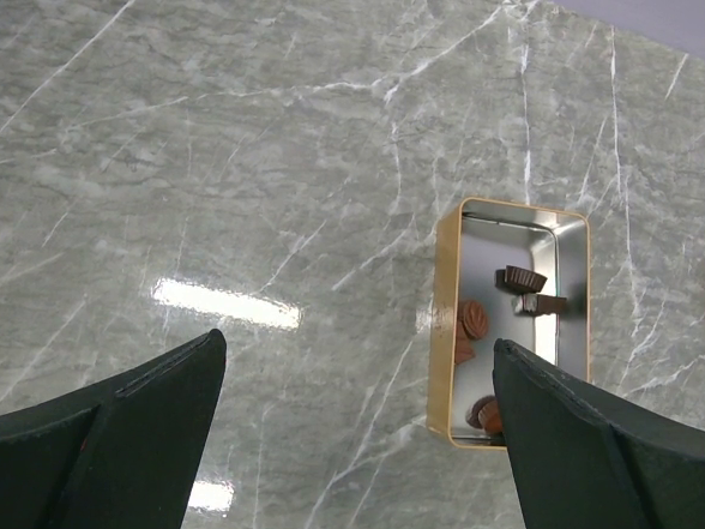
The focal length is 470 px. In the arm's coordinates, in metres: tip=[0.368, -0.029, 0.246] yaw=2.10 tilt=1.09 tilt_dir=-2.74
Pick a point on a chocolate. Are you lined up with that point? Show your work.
Chocolate: at (514, 278)
Spot straight below the gripper: (302, 366)
Error right in the image ≈ 0.171 m
Error up in the image ≈ 0.074 m
Image right, in the arm's axes = (cos(yaw), sin(yaw)) = (cos(2.10), sin(2.10)) = (-0.505, 0.863)
Image up, in the arm's axes = (-sin(yaw), cos(yaw)) = (-0.863, -0.505)
Move = error right · image right + error up · image up = 0.171 · (-0.505, 0.863) + 0.074 · (-0.863, -0.505) = (-0.150, 0.110) m
Target = tip + move = (0.368, -0.029) + (-0.150, 0.110) = (0.218, 0.081) m
Length of the move = √((-0.150)² + 0.110²) = 0.186 m
Lined up (within 0.02 m)? 0.186 ≥ 0.02, so no
